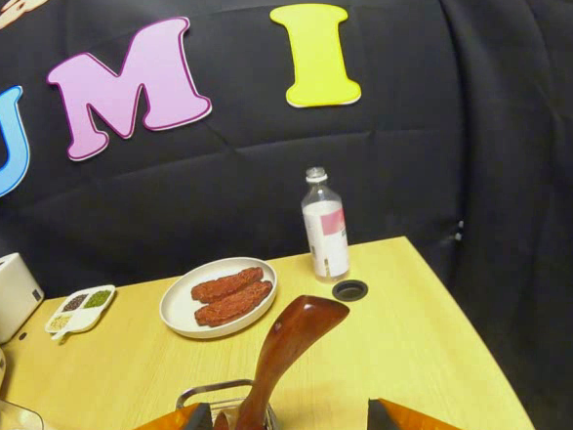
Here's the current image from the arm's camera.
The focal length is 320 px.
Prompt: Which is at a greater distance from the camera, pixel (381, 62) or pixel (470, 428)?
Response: pixel (381, 62)

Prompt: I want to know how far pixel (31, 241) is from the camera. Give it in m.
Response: 0.632

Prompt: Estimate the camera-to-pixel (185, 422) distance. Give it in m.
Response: 0.100

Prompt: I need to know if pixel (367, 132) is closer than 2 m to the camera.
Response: Yes

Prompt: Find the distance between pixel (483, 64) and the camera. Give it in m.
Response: 0.532

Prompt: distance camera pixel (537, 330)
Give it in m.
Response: 0.489

